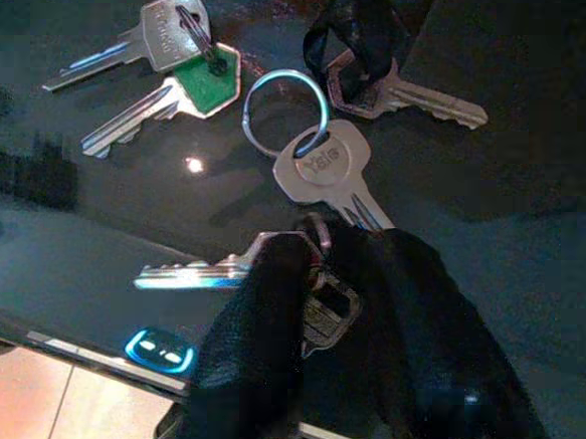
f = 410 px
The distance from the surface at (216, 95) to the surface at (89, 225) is 5.4 centimeters.
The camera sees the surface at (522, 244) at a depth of 11.9 centimeters.
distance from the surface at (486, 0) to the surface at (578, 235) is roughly 7.9 centimeters
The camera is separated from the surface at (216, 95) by 12.3 centimeters.
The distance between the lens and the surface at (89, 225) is 12.3 centimeters.
